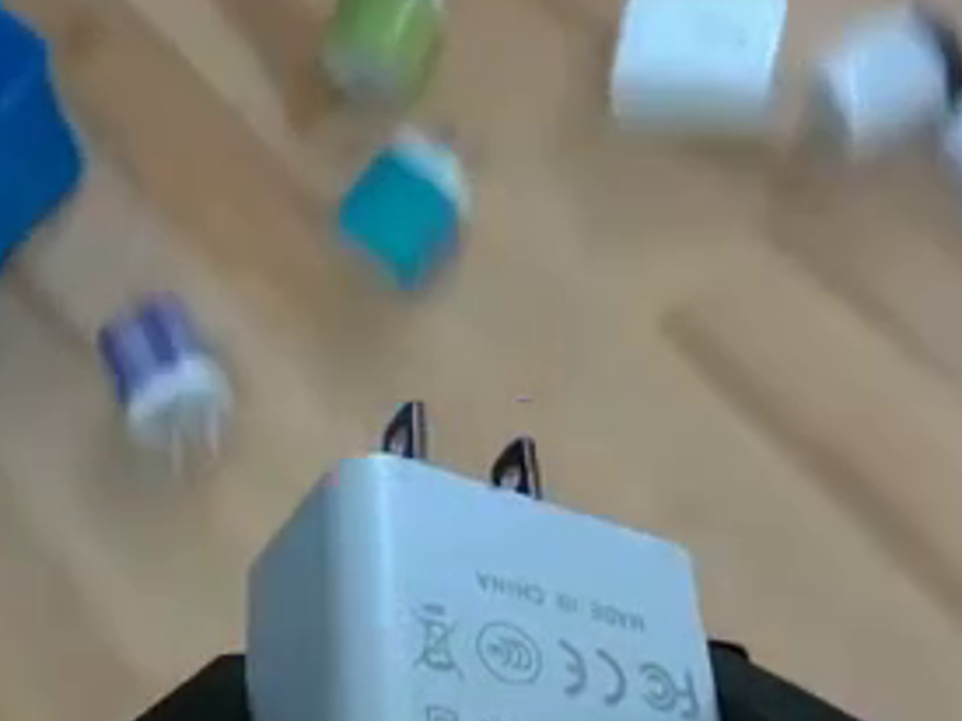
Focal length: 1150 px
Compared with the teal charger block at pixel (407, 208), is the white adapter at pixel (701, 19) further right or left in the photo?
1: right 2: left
1

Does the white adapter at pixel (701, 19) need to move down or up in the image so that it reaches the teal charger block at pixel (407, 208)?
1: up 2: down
2

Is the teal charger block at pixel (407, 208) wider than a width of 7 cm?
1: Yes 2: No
2

